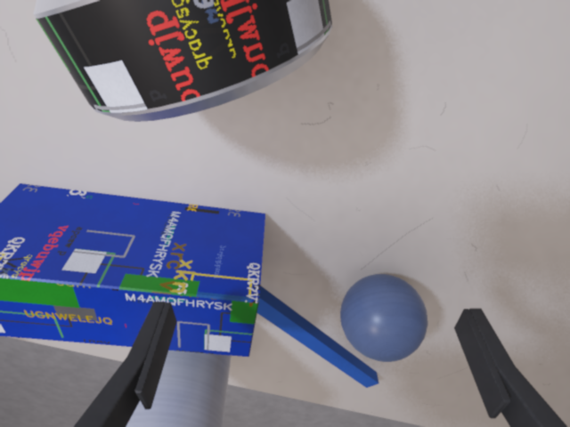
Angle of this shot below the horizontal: 51°
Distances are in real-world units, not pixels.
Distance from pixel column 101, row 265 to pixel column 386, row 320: 160 mm
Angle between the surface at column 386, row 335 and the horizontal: 34°
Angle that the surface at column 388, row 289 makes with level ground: 89°
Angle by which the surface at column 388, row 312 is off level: 61°
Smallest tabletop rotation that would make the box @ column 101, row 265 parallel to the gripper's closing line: 9°
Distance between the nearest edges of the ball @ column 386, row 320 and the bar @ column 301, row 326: 40 mm
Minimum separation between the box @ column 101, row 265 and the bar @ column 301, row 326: 16 mm
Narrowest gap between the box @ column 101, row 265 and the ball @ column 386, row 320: 59 mm
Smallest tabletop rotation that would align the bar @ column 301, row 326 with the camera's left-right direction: 50°
